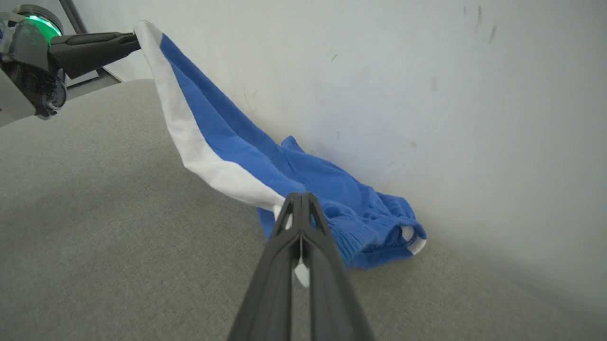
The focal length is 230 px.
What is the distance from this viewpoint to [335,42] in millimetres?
301

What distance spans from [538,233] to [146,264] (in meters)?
0.421

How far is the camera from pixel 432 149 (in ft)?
0.919

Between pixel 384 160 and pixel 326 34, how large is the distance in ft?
0.622

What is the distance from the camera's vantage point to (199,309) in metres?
0.208

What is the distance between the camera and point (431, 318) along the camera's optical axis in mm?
218

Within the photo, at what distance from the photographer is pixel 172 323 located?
0.650 feet

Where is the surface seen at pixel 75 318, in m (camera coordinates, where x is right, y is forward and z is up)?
(-0.200, 0.193, -0.132)

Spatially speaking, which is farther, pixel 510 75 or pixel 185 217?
pixel 185 217

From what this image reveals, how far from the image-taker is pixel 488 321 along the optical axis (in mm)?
217

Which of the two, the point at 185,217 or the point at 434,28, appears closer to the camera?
the point at 434,28

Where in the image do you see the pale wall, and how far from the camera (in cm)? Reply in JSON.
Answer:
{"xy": [427, 71], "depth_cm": 24.2}

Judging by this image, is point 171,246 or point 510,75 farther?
point 171,246

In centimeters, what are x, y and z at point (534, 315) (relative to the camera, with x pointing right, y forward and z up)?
(23.5, 22.0, -14.9)

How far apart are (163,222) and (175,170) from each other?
93 mm

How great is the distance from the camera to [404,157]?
313 millimetres

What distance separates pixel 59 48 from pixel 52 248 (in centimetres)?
20.4

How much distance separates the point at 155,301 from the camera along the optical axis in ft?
0.687
